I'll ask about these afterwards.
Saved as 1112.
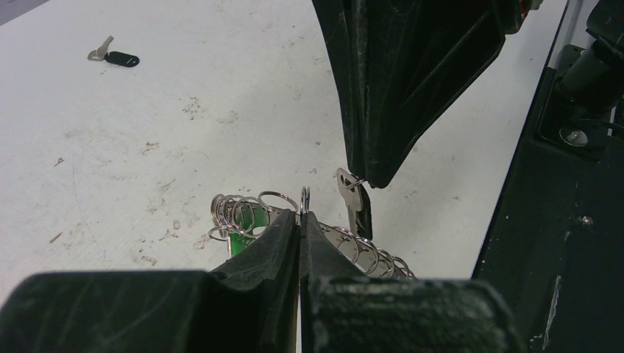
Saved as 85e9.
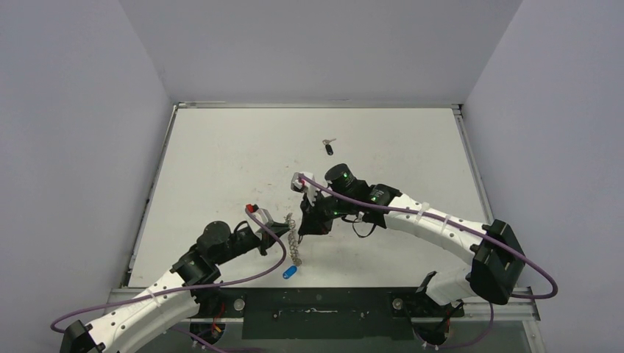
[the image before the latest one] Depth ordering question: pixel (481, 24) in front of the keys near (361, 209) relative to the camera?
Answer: Yep.
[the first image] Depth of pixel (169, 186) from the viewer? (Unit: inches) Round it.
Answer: 13
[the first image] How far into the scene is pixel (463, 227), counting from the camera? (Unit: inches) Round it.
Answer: 12
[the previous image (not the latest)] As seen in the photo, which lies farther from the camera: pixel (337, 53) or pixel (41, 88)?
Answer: pixel (41, 88)
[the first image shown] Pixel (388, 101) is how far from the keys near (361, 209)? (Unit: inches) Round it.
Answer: 3
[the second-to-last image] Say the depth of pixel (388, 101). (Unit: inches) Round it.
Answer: 5
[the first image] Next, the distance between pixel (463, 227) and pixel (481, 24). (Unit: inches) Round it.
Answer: 9
